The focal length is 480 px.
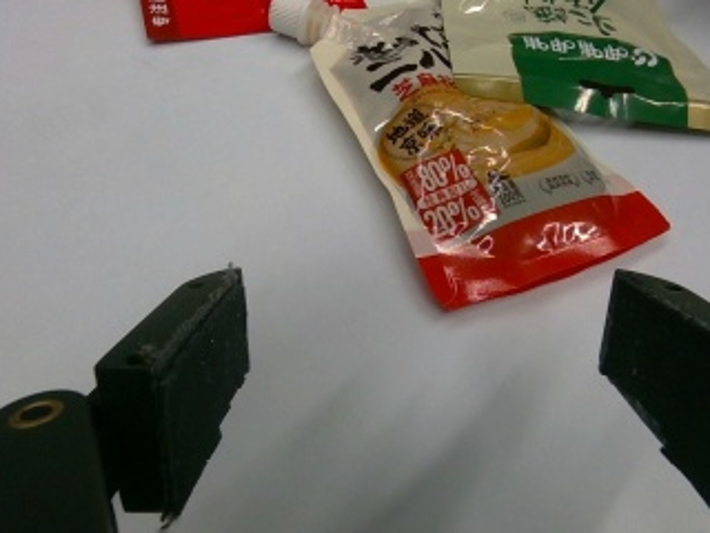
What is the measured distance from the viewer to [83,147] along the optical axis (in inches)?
7.13

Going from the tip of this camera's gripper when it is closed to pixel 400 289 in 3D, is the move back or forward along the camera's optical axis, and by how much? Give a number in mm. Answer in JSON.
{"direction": "forward", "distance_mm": 39}

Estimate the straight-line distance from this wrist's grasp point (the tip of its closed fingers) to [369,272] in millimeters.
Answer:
44

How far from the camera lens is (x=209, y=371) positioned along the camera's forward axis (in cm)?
8.0

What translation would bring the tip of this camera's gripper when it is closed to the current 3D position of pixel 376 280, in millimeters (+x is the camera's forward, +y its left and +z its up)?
(41, 10, 3)

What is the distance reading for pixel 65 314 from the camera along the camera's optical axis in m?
0.144

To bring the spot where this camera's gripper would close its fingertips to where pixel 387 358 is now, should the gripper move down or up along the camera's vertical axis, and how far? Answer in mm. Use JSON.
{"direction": "down", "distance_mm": 19}

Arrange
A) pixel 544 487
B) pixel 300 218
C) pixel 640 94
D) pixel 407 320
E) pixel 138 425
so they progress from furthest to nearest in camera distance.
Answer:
pixel 640 94, pixel 300 218, pixel 407 320, pixel 544 487, pixel 138 425

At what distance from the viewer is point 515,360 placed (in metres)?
0.140

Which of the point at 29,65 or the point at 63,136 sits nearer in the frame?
the point at 63,136

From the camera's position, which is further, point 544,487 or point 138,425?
point 544,487

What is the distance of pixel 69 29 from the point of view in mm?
220

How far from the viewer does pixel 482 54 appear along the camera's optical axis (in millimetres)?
194

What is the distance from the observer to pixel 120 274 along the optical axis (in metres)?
0.152

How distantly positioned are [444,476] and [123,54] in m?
0.210

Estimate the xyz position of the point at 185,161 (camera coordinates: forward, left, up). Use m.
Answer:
(0.179, 0.061, 0.038)

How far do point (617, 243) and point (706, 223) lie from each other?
49 millimetres

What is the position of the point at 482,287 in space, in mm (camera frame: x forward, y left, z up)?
(143, -39, -6)

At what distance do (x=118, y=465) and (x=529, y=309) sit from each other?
120 millimetres

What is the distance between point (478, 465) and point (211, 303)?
8.3 centimetres

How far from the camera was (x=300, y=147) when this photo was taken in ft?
0.606

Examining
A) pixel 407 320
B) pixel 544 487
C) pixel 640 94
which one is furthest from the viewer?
pixel 640 94

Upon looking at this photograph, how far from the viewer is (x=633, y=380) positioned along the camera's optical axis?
8.3cm

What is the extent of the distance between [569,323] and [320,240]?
84 mm

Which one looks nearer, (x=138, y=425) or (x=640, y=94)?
(x=138, y=425)

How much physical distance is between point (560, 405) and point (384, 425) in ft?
0.165

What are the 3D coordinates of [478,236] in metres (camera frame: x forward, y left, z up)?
(0.150, -0.039, 0.009)
